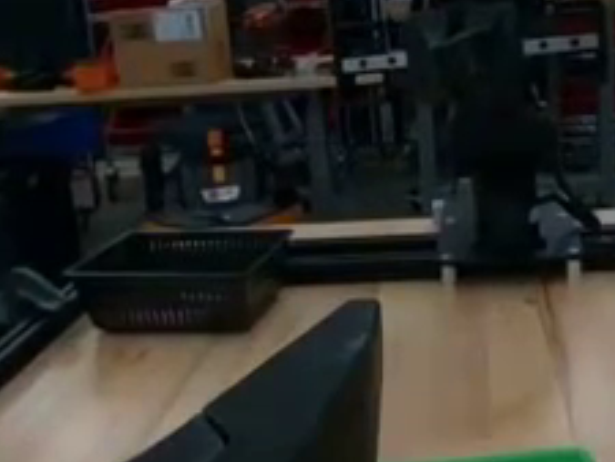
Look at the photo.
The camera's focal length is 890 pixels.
Q1. Where along the depth axis is the spot at (211, 187), counting from the camera in feet? Just the number.
A1. 8.6

Q2. Where along the depth axis is the spot at (307, 83), counting from the camera in feet? Just the number.
A2. 8.8

Q3. Where along the depth axis is the spot at (47, 285), counting from the camera in feet? Just the number.
A3. 2.5

Q4. Where along the depth axis is the spot at (86, 168), counting from the camera in feet? Just the number.
A4. 11.4

Q5. Where along the depth axis is the spot at (179, 165), counting from the camera in feet? Just the number.
A5. 9.0

Q6. Where along the depth axis is the spot at (170, 28), counting from the camera in feet? Just the number.
A6. 8.8

Q7. I need to know if the spot at (17, 318) is closer than 6 ft to the camera.
A7. Yes

